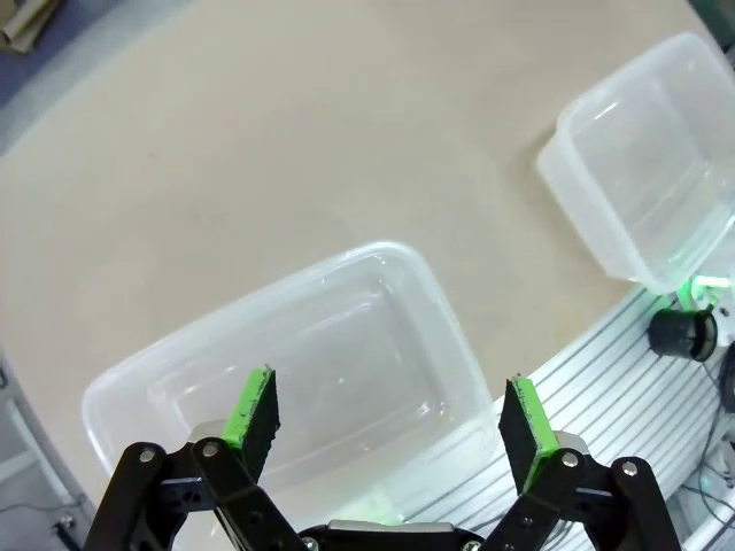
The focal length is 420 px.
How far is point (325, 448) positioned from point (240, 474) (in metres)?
0.340

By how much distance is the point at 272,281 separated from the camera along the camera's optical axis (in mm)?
405

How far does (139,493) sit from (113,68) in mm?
520

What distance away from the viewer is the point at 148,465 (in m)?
0.087

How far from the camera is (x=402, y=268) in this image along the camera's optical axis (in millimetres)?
413

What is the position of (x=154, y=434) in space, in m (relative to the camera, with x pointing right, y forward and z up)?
(-0.233, 0.393, -0.167)

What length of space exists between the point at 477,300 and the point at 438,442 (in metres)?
0.154

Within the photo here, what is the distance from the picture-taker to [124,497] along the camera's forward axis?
75mm

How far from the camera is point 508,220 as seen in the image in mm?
421

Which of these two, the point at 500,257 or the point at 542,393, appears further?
the point at 542,393

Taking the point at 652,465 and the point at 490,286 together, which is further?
the point at 652,465

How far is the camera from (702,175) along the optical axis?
0.443m

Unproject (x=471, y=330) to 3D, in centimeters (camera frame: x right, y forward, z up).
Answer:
(10.6, 41.6, -5.0)

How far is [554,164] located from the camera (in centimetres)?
39.4

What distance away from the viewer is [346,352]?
0.407 meters

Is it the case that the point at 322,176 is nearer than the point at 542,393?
Yes

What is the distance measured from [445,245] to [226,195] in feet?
0.750

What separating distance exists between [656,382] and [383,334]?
52.1 cm

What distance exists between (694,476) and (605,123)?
2.299ft

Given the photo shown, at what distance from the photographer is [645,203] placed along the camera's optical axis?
43.3 centimetres

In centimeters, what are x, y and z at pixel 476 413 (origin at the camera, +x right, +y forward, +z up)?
(11.4, 41.4, -13.9)
